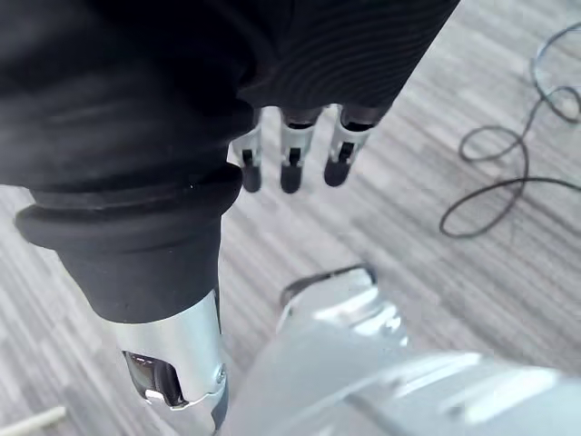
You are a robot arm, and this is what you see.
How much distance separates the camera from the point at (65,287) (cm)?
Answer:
70.9 cm
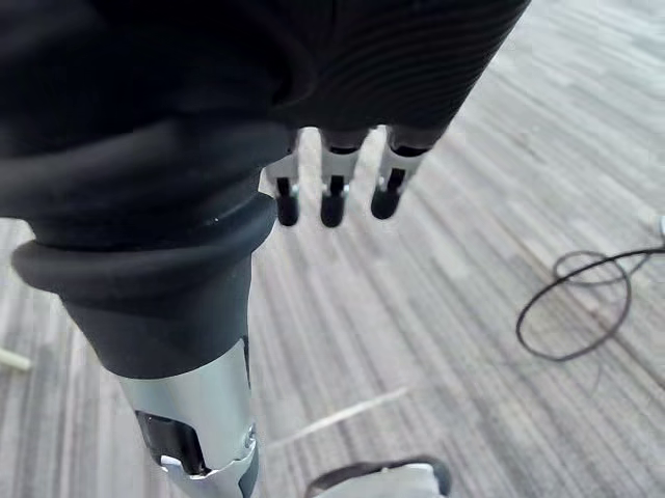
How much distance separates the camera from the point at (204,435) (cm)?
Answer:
8.9 cm
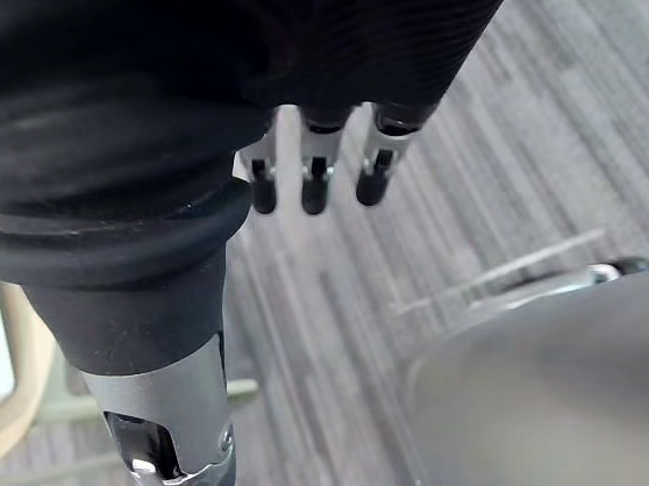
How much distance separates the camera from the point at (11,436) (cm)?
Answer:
32.9 cm
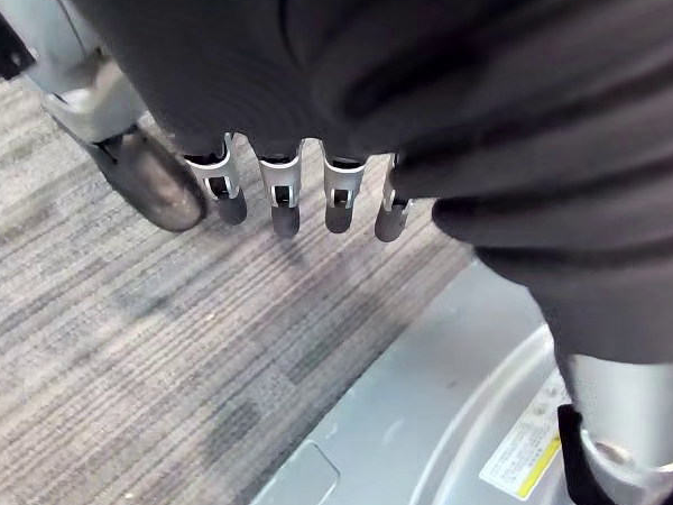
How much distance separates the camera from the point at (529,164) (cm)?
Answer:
5.3 cm
